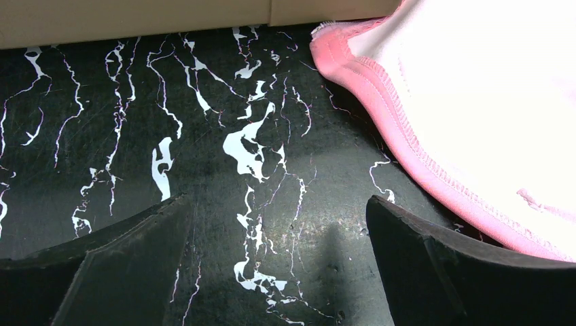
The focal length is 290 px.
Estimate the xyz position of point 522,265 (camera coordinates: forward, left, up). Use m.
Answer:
(0.061, -0.050, -0.021)

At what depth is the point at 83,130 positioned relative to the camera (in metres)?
0.190

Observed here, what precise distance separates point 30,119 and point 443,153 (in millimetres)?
268

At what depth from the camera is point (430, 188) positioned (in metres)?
0.187

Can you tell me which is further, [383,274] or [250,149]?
[250,149]

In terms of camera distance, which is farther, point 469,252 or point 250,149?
point 250,149

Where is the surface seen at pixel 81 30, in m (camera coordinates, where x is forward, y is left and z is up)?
(0.192, 0.133, 0.089)

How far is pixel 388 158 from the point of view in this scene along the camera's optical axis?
199 millimetres

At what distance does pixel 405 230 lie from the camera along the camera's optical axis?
10.4 centimetres

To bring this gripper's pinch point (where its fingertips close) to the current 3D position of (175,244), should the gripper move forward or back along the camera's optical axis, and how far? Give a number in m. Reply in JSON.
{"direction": "back", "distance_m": 0.021}

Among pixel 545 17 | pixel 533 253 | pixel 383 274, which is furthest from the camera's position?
pixel 545 17

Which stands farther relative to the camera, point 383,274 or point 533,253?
point 533,253

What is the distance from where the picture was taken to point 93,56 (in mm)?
209

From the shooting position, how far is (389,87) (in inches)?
7.46

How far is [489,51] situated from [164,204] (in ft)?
0.752

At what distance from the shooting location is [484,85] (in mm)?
198

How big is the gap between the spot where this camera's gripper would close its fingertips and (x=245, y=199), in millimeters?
39

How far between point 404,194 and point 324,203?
5.4 centimetres

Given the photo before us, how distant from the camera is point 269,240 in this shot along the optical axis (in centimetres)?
17.5

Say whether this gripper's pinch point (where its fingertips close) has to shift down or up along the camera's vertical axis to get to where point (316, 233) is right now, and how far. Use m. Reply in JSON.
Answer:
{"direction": "down", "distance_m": 0.023}

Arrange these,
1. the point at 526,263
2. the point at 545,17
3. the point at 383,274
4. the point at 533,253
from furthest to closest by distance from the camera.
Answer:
the point at 545,17
the point at 533,253
the point at 383,274
the point at 526,263

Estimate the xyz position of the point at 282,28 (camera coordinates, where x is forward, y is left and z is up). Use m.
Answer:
(0.232, 0.000, 0.109)

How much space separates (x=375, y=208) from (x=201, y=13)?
0.169m

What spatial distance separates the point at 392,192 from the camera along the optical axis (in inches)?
7.54

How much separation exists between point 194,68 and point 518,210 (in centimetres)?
22.7

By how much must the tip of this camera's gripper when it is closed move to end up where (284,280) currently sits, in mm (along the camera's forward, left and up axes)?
(18, -4, -48)

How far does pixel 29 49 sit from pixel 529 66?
35.1cm
